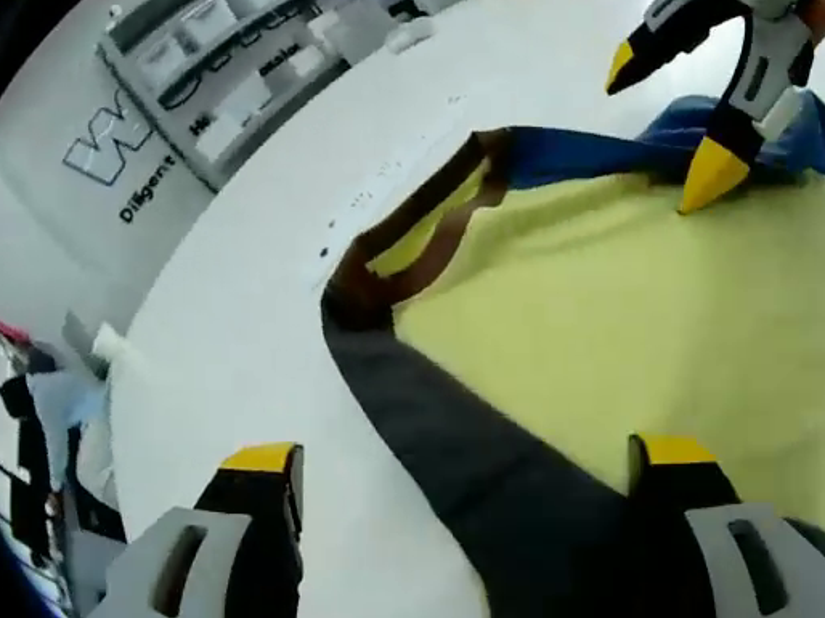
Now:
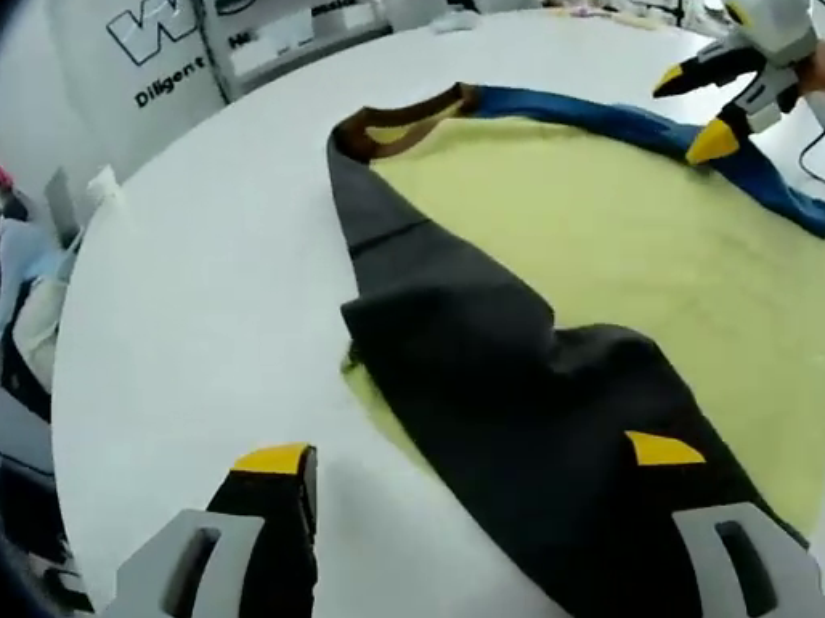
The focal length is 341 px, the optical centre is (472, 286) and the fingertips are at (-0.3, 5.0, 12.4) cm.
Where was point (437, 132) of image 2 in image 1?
[469, 236]
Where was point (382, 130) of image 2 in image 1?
[391, 253]
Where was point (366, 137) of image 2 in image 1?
[372, 277]
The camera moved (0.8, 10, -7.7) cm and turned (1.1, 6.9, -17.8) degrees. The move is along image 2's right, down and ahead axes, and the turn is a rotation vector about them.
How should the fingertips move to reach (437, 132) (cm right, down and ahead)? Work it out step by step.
Same point in image 1: (469, 236)
Lens distortion: too large to triangulate
Depth by eye: about 26.5 cm
Right of the camera: about -2.9 cm
Down from the camera: about -12.9 cm
From the fingertips = (right, down, depth) - fingertips = (-2.9, -12.9, 26.5) - (-0.3, 5.0, 12.4) = (-2.6, -17.9, 14.1) cm
Between the fingers? no
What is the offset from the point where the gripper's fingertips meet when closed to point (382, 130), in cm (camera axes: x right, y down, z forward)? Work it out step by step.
Same point in image 1: (391, 253)
Lens distortion: too large to triangulate
Depth by eye: about 26.1 cm
Right of the camera: about -7.6 cm
Down from the camera: about -13.2 cm
From the fingertips = (right, down, depth) - fingertips = (-7.6, -13.2, 26.1) - (-0.3, 5.0, 12.4) = (-7.3, -18.2, 13.7) cm
Between the fingers? no
